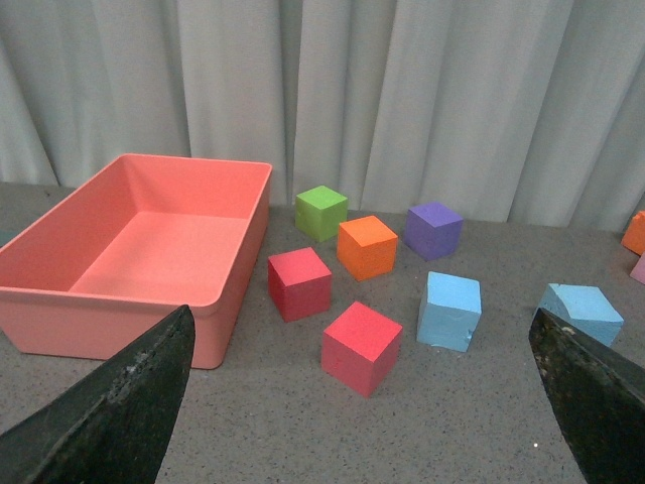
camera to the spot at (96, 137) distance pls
roughly 71.3 cm
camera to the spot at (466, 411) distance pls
roughly 39.8 cm
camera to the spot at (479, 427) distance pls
roughly 38.6 cm
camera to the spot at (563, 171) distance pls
roughly 66.7 cm
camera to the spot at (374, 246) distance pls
roughly 54.0 cm
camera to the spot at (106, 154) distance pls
roughly 72.9 cm
